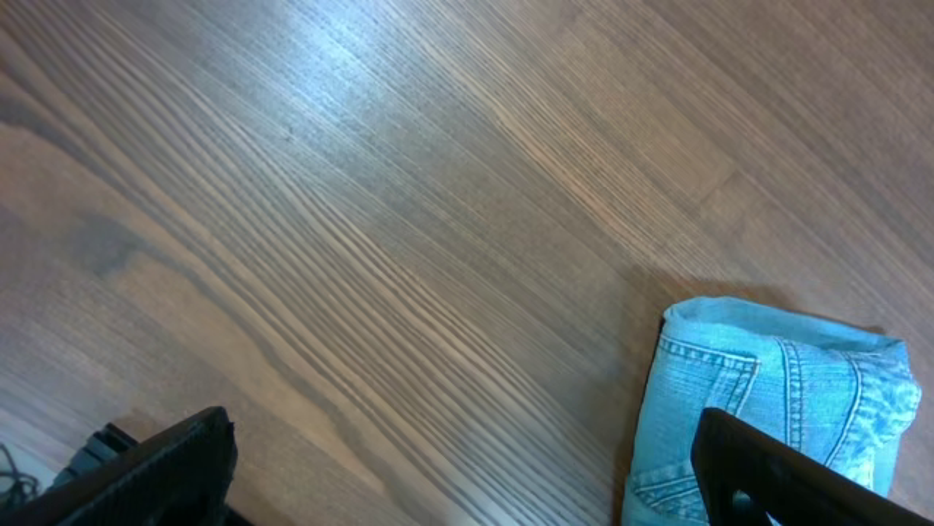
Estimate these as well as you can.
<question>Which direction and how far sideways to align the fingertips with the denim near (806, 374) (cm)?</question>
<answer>Right 23.0 centimetres</answer>
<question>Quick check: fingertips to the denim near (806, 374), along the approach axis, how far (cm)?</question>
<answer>18.3 centimetres</answer>
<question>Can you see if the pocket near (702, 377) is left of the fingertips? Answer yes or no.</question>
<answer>No</answer>
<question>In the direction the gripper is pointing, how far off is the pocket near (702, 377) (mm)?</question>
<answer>189 millimetres</answer>
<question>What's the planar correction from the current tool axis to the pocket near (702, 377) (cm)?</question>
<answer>Right 16.4 centimetres; down 14.3 centimetres</answer>
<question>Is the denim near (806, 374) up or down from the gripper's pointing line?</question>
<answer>Down</answer>
